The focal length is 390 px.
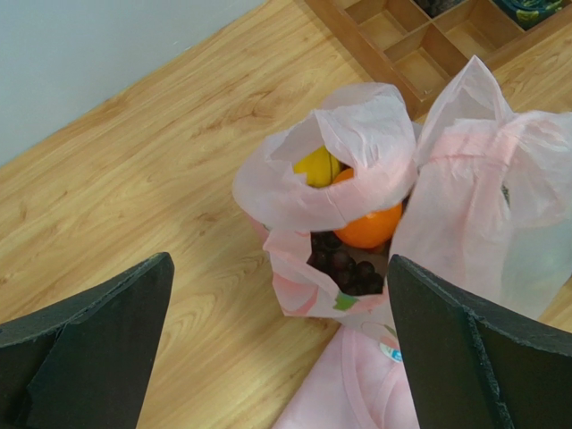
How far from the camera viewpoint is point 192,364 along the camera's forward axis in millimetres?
431

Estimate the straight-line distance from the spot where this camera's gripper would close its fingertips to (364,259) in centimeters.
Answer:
29.1

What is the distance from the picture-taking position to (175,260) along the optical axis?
18.52 inches

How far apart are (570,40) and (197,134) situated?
537 mm

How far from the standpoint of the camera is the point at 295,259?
0.30 meters

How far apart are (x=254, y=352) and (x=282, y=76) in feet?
1.22

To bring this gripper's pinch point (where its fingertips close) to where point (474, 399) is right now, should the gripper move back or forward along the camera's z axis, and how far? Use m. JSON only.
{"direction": "back", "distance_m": 0.066}

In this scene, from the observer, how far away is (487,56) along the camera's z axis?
486mm

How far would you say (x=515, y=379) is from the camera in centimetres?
6.9

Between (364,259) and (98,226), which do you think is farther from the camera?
(98,226)

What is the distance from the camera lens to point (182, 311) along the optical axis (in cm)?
45.0

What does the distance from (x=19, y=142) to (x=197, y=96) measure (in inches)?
9.78

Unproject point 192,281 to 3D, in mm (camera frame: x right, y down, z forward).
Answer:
(-112, 81, 461)

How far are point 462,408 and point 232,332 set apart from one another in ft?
1.24

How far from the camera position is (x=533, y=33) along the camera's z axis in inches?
19.68

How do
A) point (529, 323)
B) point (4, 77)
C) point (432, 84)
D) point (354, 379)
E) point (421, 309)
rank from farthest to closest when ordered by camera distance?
point (432, 84) → point (4, 77) → point (354, 379) → point (421, 309) → point (529, 323)

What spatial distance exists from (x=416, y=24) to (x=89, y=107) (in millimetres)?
470

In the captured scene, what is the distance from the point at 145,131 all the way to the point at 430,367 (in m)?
0.51

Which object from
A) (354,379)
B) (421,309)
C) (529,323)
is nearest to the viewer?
(529,323)

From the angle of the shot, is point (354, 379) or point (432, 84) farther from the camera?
point (432, 84)

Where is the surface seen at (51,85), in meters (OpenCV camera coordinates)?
(-0.298, -0.164, 0.484)

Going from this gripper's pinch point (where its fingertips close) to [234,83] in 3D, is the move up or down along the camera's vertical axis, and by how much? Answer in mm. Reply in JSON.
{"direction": "up", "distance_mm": 205}

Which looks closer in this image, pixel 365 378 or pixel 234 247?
pixel 365 378

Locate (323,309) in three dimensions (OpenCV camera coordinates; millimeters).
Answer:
(29, 73, 294)

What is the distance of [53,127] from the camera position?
1.740 ft

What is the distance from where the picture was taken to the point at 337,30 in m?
0.55

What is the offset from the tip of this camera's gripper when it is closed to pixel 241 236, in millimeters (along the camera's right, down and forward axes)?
(-52, 7, 327)
